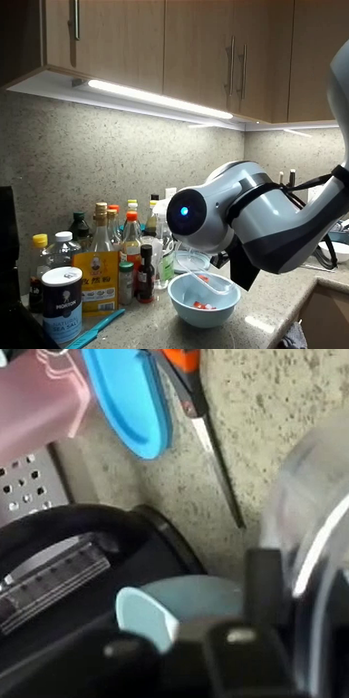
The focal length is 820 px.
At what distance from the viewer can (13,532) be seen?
2.158ft

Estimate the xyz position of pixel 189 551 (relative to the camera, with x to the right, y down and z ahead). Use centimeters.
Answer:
(1.2, 2.4, 71.4)

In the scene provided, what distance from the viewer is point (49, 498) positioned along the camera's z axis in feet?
3.084

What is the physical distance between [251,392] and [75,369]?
254mm

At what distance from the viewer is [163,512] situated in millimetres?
734

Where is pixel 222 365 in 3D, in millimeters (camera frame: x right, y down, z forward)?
(30, -101, 522)

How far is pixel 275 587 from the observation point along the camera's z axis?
15.1cm

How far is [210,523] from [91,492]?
0.848 feet

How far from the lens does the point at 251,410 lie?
520 millimetres

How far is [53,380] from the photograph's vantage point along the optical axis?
2.404 ft

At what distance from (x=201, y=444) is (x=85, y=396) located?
0.179 m

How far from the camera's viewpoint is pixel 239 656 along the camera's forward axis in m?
0.124

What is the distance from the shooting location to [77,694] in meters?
0.111

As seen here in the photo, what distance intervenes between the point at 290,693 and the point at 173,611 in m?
0.442

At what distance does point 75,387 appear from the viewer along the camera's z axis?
0.737 m

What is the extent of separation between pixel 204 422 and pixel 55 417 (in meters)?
0.219

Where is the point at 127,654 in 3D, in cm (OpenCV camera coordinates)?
(-0.7, 1.9, 12.1)
